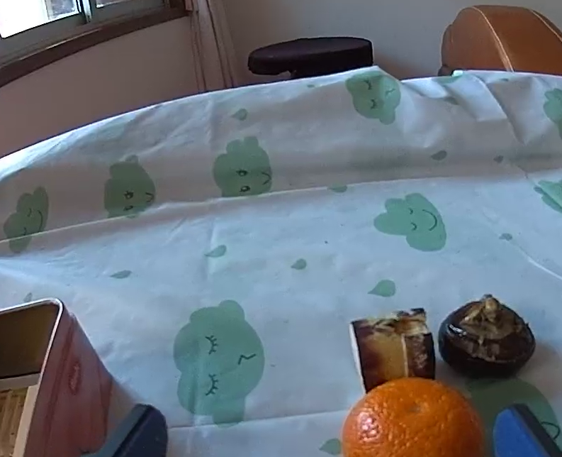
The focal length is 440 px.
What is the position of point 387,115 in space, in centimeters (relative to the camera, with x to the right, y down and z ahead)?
(8.2, -9.1, 33.0)

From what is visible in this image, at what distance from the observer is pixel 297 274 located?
9.20 inches

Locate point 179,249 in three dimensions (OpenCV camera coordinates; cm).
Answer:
(-6.5, 1.2, 27.2)

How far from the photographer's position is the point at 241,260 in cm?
25.1

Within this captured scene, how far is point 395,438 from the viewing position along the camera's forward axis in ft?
0.37

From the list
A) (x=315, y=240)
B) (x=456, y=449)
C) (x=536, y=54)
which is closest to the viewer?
(x=456, y=449)

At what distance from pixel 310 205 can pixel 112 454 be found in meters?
0.23

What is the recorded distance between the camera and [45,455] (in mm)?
114

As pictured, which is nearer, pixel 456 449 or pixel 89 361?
pixel 456 449

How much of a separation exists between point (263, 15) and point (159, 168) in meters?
2.26

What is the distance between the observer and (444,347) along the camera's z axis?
0.539 feet

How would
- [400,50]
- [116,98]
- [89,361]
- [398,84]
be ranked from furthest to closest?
1. [400,50]
2. [116,98]
3. [398,84]
4. [89,361]

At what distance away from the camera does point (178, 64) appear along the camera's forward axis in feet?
6.70

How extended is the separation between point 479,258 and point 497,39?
1.19 meters

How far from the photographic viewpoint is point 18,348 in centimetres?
18.2

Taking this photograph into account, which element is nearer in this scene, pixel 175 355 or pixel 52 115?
pixel 175 355

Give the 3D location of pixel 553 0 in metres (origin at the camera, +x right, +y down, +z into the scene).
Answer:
(1.417, -1.326, 1.797)

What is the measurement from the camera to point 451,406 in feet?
0.38

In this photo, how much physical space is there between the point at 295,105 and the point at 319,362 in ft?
0.73

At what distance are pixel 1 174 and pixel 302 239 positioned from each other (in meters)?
0.28

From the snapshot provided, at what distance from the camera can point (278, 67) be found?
1.89 m

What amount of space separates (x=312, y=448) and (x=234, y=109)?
26.8 cm

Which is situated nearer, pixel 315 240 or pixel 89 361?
pixel 89 361
